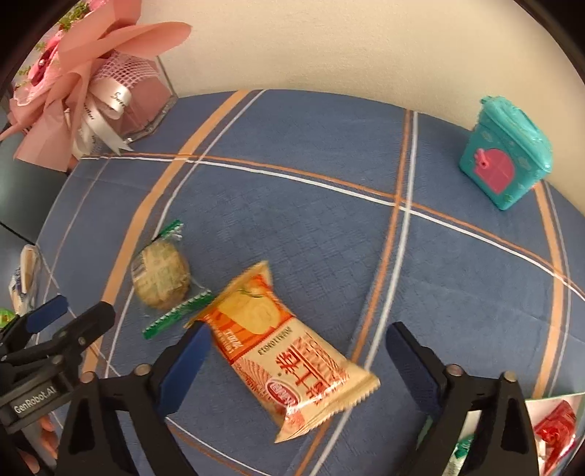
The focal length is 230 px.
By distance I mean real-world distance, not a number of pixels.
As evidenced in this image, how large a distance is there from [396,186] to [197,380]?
0.214m

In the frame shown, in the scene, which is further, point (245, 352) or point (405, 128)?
point (405, 128)

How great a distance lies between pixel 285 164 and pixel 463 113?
10.41 inches

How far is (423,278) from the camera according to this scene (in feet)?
0.450

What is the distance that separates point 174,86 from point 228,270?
395 millimetres

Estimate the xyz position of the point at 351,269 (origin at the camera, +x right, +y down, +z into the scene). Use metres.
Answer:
(0.037, 0.008, 0.147)

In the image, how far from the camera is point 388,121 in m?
0.196

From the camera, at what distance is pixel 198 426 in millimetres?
120

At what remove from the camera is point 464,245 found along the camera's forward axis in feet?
0.462

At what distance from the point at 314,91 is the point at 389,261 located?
0.775ft

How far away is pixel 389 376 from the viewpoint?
0.395 feet

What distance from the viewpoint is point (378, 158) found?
17.7cm

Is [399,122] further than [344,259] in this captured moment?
Yes

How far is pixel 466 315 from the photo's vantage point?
4.86 inches

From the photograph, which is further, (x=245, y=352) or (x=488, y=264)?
(x=488, y=264)

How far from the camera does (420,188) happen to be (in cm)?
16.2

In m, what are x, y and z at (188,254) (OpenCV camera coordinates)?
(-0.087, -0.003, 0.166)

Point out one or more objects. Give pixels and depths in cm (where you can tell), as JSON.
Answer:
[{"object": "blue checked tablecloth", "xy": [310, 227], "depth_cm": 16.0}, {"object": "orange snack packet", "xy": [288, 361], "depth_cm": 10.2}, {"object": "small teal box", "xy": [506, 154]}, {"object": "clear glass vase", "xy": [146, 106]}, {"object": "pink paper bouquet", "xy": [83, 73]}]
